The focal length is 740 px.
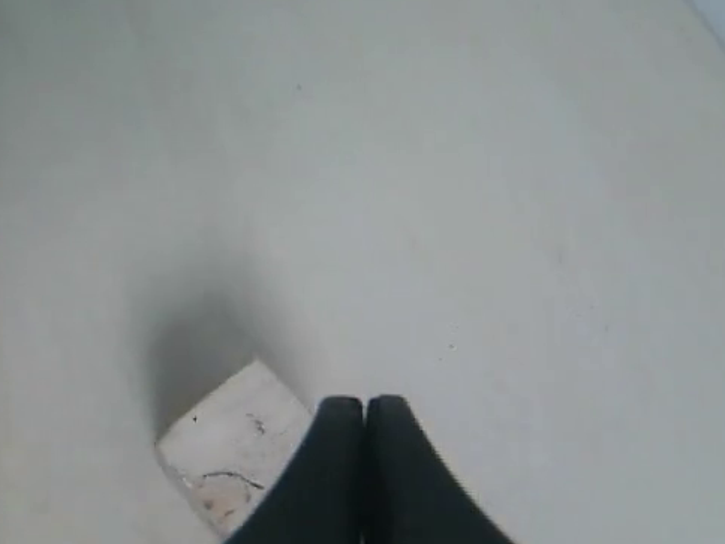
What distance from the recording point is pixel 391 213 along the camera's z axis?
303mm

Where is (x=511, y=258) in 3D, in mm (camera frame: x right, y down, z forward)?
(62, -6, 306)

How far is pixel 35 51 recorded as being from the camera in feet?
0.989

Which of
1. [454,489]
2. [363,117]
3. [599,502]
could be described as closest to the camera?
[454,489]

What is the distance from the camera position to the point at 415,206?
1.007 feet

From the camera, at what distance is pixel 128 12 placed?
318mm

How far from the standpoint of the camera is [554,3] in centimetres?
37.0

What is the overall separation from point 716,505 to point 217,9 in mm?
286

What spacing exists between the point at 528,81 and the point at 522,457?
17.5 centimetres

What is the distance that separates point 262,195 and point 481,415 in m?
0.120

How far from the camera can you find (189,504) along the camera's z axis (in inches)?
9.70

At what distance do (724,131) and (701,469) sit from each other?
0.167 m

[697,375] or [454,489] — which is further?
[697,375]

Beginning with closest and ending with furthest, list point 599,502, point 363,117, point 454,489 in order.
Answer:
point 454,489
point 599,502
point 363,117

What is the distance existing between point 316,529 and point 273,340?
7.72 inches

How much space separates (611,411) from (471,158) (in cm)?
11.9

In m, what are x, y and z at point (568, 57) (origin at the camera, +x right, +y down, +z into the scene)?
(0.100, -0.104, 0.357)

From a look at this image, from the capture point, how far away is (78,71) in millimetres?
302

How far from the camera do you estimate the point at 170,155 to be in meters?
0.295

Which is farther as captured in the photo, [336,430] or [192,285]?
[192,285]

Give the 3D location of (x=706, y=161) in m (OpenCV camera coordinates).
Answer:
(0.161, -0.052, 0.348)

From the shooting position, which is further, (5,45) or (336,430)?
(5,45)

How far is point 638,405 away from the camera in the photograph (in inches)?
11.40
